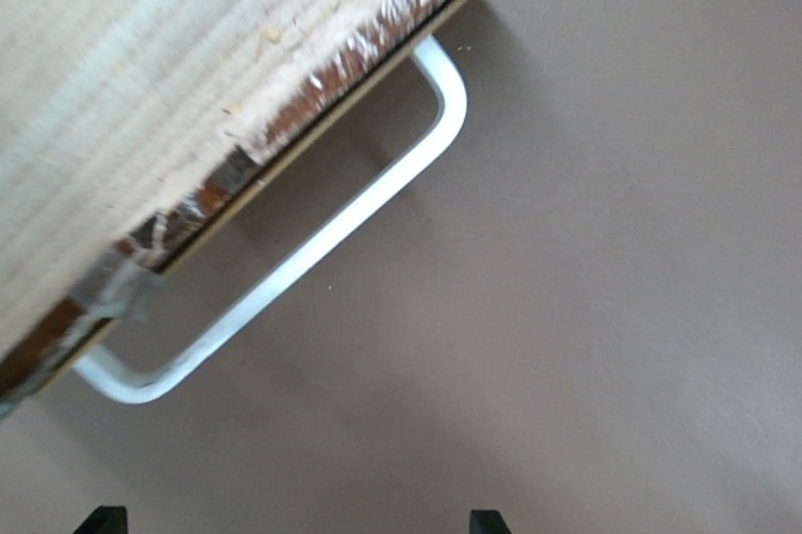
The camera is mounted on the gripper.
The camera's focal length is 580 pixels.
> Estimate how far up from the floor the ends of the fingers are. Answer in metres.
0.191 m.
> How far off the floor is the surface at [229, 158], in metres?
0.173 m.
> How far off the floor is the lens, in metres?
0.334 m.
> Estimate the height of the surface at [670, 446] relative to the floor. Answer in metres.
0.000 m.
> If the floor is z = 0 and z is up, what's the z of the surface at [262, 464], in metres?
0.000 m.
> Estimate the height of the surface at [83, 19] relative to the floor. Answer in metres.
0.116 m.
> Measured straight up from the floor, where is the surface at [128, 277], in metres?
0.173 m.
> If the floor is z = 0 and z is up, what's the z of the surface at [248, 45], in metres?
0.116 m.
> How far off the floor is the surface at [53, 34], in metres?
0.116 m.
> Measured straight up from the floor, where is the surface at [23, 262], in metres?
0.114 m.
